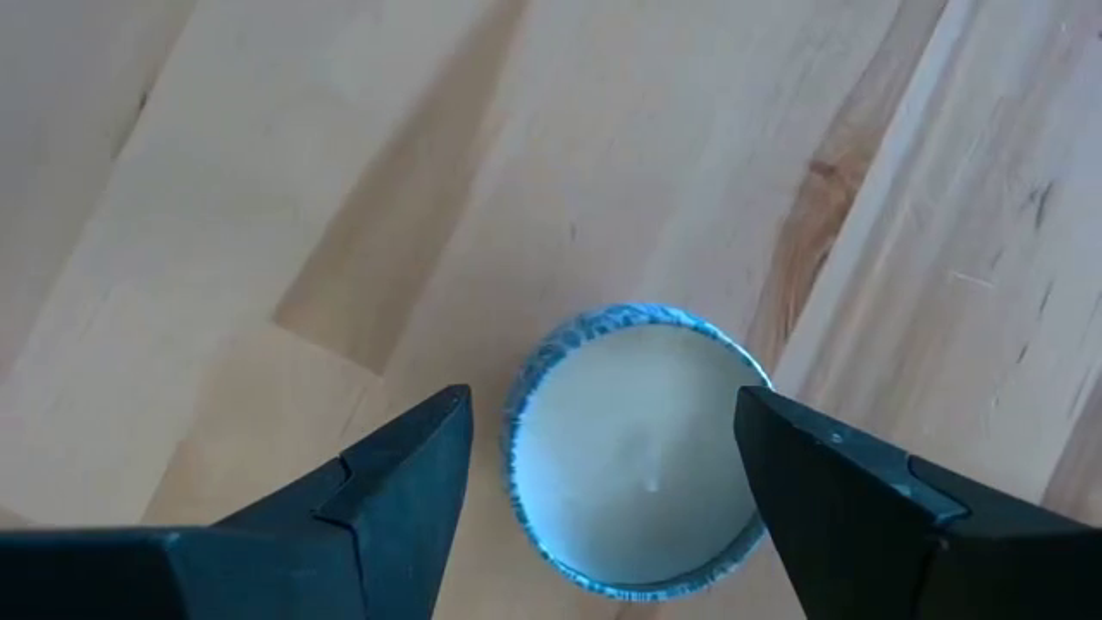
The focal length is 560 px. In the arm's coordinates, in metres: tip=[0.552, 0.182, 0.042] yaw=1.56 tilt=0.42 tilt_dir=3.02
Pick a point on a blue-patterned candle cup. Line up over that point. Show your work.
Blue-patterned candle cup: pixel (625, 476)
Spot straight below the gripper: (614, 404)
Offset right in the picture ≈ 0.003 m
Offset up in the picture ≈ -0.015 m
Picture right, in the arm's axes = (cos(yaw), sin(yaw)) = (cos(1.56), sin(1.56)) = (0.011, 1.000)
Picture up, in the arm's axes = (-sin(yaw), cos(yaw)) = (-1.000, 0.011)
Move = offset right × picture right + offset up × picture up = 0.003 × (0.011, 1.000) + (-0.015) × (-1.000, 0.011) = (0.015, 0.003) m
Target = tip + move = (0.552, 0.182) + (0.015, 0.003) = (0.567, 0.185) m
Distance to move = √(0.015² + 0.003²) = 0.015 m
Lined up before moving (within 0.02 m)? 0.015 < 0.02, so yes
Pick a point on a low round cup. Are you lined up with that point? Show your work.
Low round cup: pixel (591, 326)
Spot straight below the gripper: (614, 404)
Offset right in the picture ≈ -0.005 m
Offset up in the picture ≈ 0.016 m
Picture right, in the arm's axes = (cos(yaw), sin(yaw)) = (cos(1.56), sin(1.56)) = (0.011, 1.000)
Picture up, in the arm's axes = (-sin(yaw), cos(yaw)) = (-1.000, 0.011)
Move = offset right × picture right + offset up × picture up = -0.005 × (0.011, 1.000) + 0.016 × (-1.000, 0.011) = (-0.016, -0.005) m
Target = tip + move = (0.552, 0.182) + (-0.016, -0.005) = (0.536, 0.177) m
Distance to move = √((-0.016)² + (-0.005)²) = 0.017 m
Lined up (within 0.02 m)? 0.017 < 0.02, so yes
